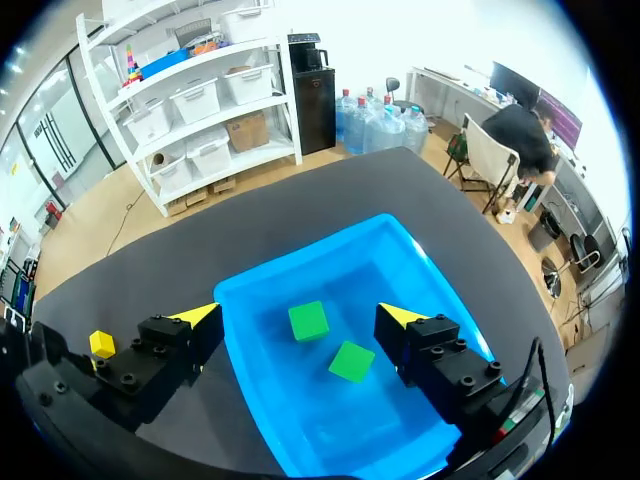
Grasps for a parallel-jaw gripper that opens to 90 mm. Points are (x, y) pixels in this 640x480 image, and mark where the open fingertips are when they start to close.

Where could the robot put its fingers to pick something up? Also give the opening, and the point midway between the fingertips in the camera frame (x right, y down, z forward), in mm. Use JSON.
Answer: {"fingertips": [[283, 332], [336, 317]], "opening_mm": 52, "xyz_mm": [3, 87, 187]}

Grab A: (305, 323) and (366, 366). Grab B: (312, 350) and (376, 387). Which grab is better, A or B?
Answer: B

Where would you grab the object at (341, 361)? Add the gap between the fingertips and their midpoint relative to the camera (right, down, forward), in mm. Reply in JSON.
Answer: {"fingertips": [[324, 350], [373, 373]], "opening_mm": 52, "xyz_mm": [38, 116, 162]}

